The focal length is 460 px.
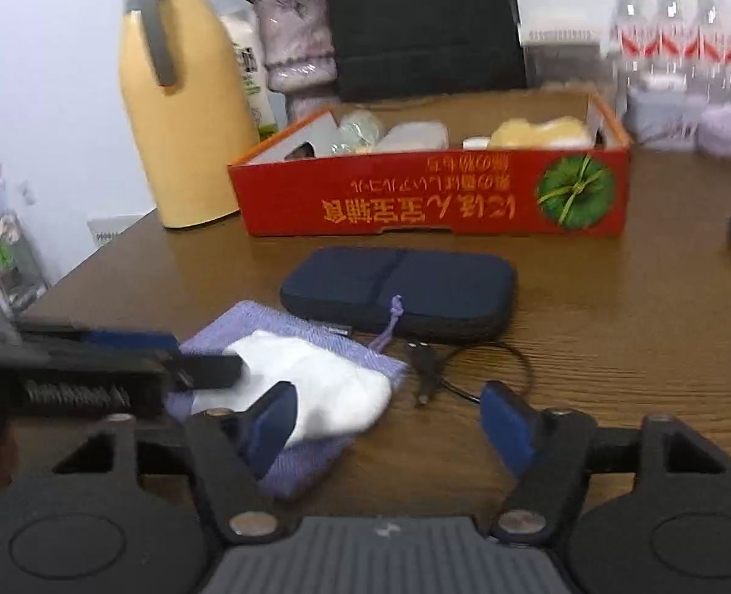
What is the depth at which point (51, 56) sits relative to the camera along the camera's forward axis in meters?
0.901

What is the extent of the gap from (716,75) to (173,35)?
0.655 metres

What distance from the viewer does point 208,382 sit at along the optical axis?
0.182 m

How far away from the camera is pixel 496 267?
258 mm

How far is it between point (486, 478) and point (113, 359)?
14.9cm

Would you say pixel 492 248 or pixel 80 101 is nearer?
pixel 492 248

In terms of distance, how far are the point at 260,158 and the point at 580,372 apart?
0.342 m

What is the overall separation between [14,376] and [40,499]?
0.077 m

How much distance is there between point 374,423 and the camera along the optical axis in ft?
0.692

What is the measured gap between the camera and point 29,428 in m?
0.245

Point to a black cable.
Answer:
(472,366)

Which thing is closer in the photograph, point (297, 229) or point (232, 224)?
point (297, 229)

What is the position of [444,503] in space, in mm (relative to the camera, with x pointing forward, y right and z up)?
(168, 30, -82)

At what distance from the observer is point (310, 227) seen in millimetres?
387

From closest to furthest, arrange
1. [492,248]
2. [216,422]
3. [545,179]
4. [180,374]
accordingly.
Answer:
[216,422] → [180,374] → [545,179] → [492,248]

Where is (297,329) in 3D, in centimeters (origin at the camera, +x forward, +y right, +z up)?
(27.1, -4.0, -1.9)

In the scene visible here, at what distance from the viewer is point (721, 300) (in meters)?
0.220

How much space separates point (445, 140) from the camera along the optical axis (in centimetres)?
47.9
